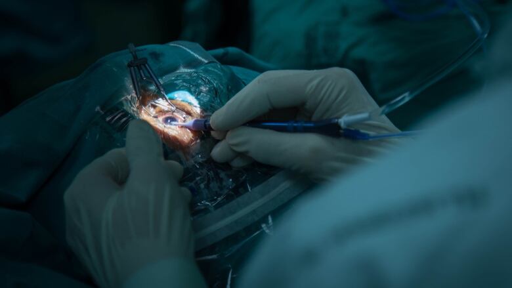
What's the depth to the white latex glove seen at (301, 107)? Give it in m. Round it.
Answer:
0.43 m
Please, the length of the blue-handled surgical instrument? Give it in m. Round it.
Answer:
0.17 m
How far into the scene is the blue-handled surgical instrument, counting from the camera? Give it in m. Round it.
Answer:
0.39 m
